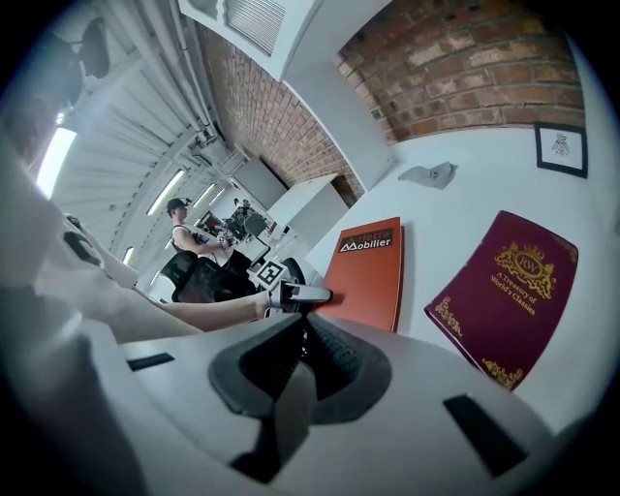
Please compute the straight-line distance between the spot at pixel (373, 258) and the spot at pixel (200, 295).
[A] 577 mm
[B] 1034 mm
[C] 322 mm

[B] 1034 mm

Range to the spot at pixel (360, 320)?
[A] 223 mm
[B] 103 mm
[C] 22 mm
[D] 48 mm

[A] 223 mm

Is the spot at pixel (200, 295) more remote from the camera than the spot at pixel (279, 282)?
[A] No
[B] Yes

[B] Yes

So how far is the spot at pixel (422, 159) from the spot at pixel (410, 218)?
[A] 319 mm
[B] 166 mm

[A] 319 mm

